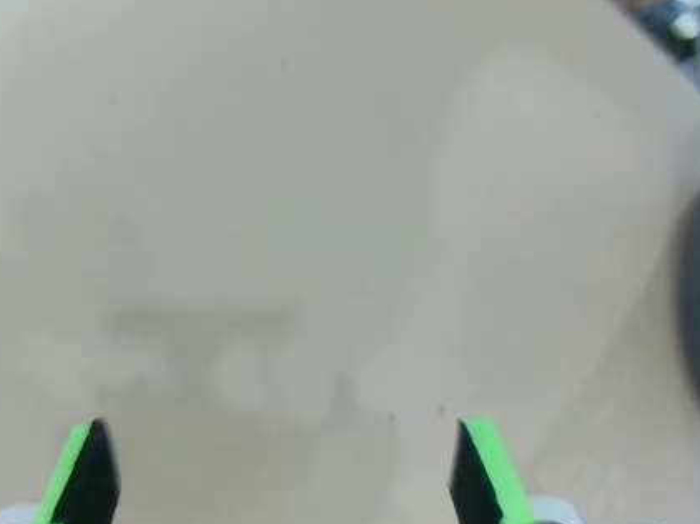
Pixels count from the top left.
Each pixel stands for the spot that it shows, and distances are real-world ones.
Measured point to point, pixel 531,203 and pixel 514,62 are 3.4in apart.
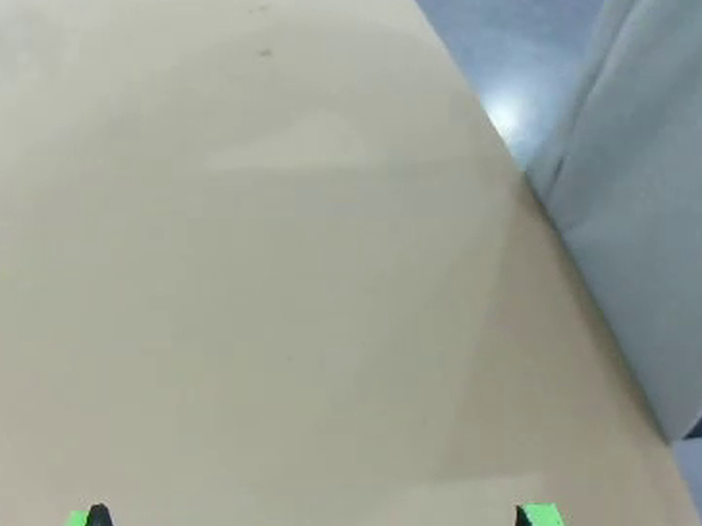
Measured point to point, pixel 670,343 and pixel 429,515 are 9.5in apart.
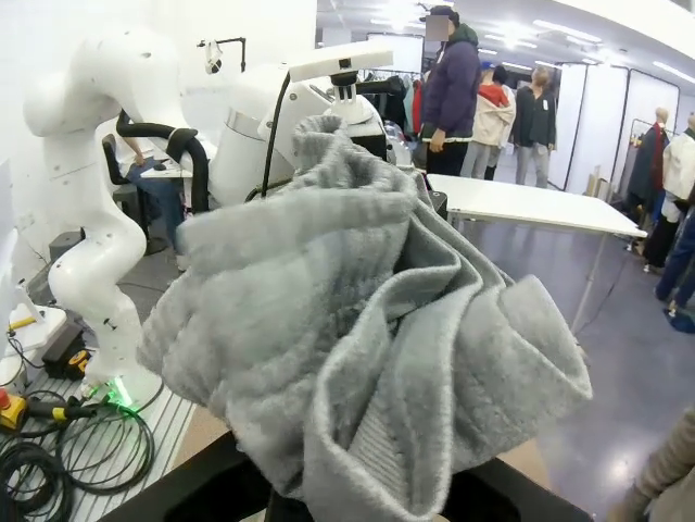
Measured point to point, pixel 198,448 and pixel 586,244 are 162.3in apart.
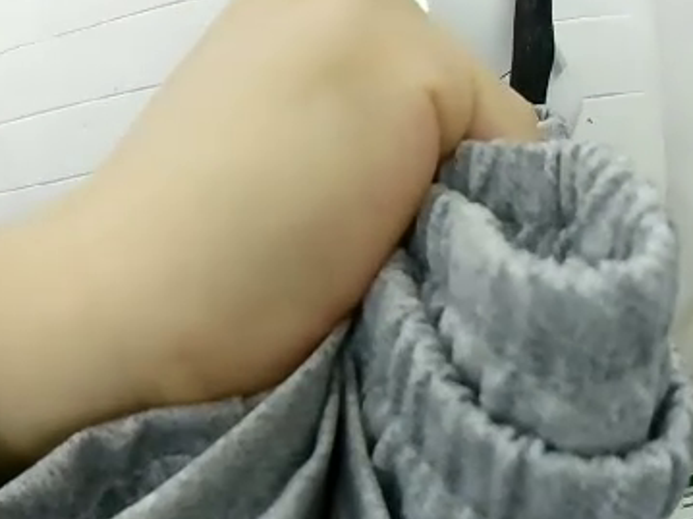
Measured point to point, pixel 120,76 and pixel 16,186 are 18.0in apart.
